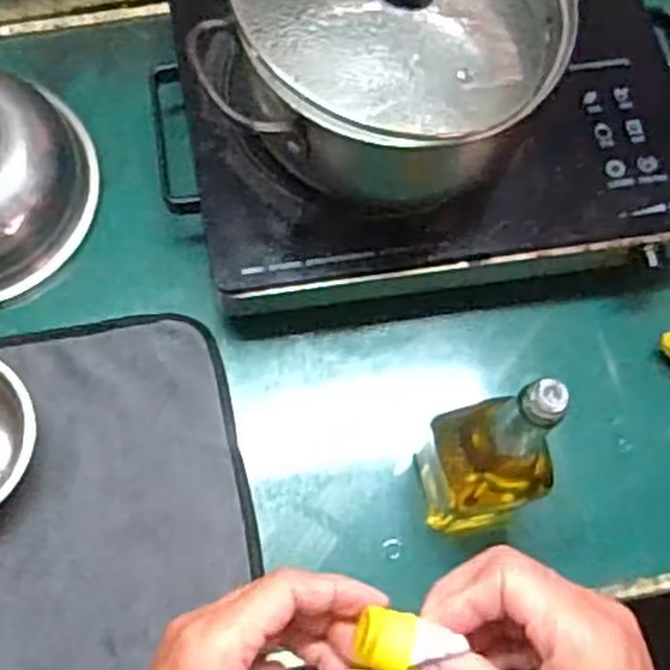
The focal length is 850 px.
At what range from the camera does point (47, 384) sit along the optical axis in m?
0.641

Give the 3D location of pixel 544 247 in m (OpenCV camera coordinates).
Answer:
(0.157, -0.066, 0.657)

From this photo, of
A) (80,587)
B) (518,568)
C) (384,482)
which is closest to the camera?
(518,568)

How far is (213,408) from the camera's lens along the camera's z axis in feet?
2.122

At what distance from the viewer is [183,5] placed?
720 millimetres

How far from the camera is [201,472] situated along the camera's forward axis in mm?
627

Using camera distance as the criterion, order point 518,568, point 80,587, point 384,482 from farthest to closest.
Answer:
point 384,482, point 80,587, point 518,568

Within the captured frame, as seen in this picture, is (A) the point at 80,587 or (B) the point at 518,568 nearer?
(B) the point at 518,568

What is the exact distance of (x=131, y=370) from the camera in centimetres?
64.7

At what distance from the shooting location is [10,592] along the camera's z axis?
584 mm

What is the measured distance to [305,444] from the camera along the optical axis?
652mm

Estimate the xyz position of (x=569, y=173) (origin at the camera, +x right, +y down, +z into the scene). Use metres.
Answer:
(0.179, -0.124, 0.671)

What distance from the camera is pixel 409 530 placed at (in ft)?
2.079

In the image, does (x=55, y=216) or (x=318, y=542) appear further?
(x=55, y=216)

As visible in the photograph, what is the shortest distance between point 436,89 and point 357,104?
2.05 inches

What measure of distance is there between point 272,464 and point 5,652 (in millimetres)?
228

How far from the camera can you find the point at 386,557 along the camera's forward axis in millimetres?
619

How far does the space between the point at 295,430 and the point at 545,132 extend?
0.302m

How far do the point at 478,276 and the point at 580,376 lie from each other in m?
0.120

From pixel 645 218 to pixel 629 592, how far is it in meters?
0.281

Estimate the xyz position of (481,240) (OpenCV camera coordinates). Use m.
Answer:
(0.109, -0.071, 0.653)

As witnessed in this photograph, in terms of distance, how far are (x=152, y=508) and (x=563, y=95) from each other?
1.494 ft
